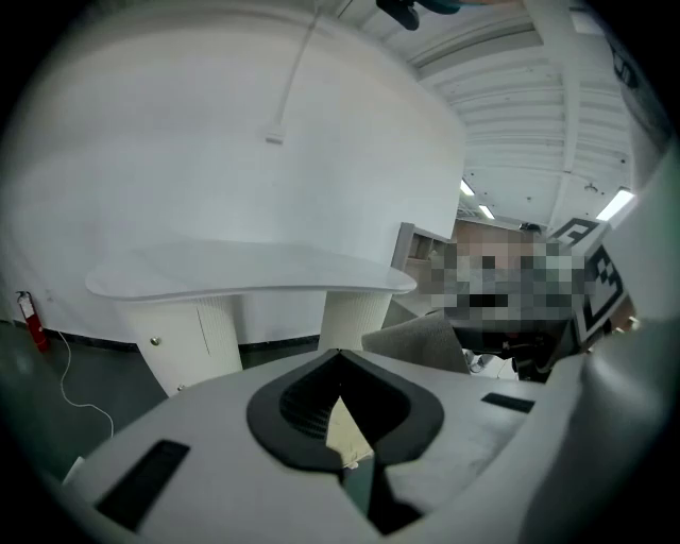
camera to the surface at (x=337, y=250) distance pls I'd estimate 103.1 cm.
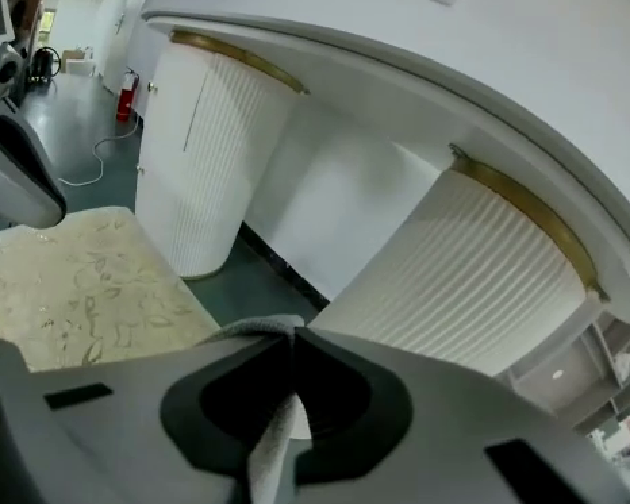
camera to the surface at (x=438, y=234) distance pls I'd estimate 22.8 cm.
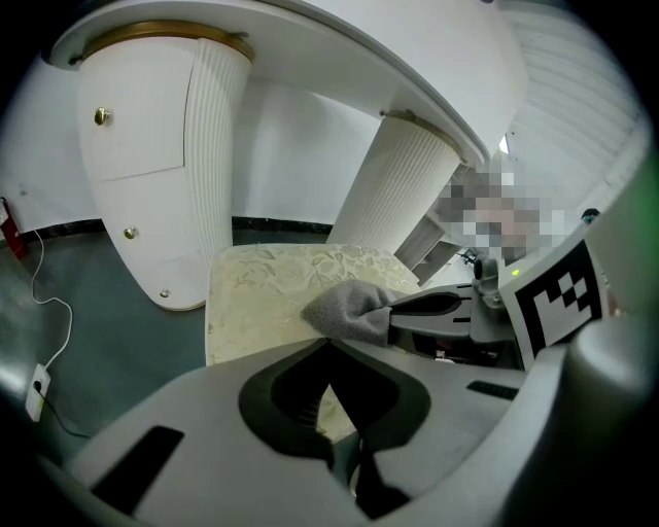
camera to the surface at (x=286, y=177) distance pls I'd estimate 70.7 cm.
